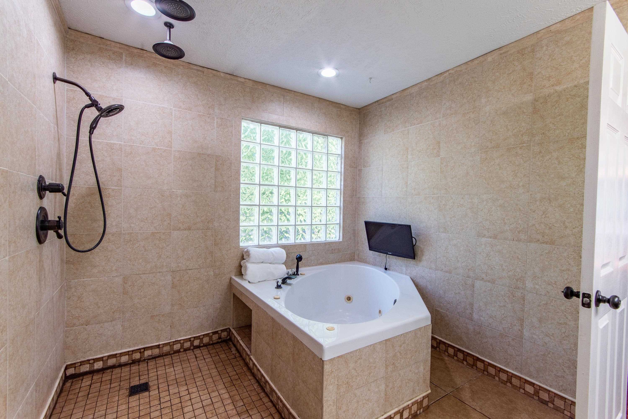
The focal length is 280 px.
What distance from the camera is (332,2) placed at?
5.41ft

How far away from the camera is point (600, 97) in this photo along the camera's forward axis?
1077 mm

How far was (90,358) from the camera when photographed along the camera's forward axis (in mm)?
2102

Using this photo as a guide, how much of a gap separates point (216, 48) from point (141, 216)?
1.45m

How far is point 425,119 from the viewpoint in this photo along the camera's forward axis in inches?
104

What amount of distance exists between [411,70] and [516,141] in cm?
104

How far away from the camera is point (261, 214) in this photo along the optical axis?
2.85 meters

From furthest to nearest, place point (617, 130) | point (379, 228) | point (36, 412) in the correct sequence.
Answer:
point (379, 228) > point (36, 412) > point (617, 130)

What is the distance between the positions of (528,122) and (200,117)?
255 cm

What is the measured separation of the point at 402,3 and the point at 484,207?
5.02 ft

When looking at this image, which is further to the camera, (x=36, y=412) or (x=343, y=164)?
(x=343, y=164)

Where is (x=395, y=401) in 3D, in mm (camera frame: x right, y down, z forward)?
(488, 1144, 1665)

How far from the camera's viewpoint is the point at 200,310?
8.24 feet

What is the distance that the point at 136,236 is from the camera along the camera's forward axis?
223 centimetres

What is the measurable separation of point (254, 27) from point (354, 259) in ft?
8.55

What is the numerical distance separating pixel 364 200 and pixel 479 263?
144 centimetres

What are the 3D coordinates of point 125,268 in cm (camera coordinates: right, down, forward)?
(-148, 46, 220)

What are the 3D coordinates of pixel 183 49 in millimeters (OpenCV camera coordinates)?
(-1029, -1260, 2195)

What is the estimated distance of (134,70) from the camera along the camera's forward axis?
2203 millimetres

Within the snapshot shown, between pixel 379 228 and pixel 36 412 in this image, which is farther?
pixel 379 228

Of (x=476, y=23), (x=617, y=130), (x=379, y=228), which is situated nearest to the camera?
(x=617, y=130)

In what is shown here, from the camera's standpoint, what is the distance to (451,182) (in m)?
2.41
